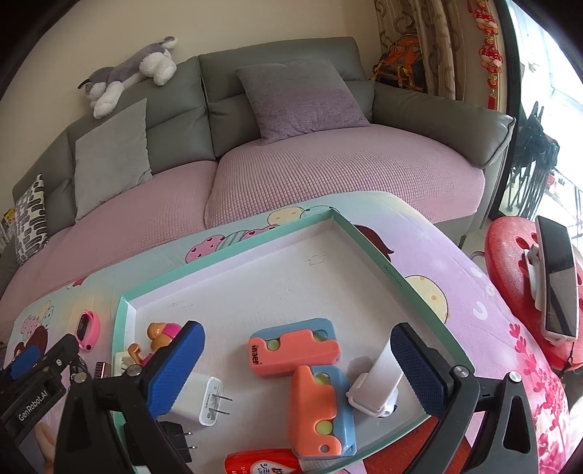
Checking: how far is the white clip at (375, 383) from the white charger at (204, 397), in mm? 120
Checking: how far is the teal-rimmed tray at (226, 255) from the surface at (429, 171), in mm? 501
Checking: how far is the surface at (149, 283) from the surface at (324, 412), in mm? 231
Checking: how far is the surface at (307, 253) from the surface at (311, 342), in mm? 118
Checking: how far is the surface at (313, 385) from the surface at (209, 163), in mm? 839
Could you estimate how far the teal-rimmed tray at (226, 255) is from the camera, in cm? 24.7
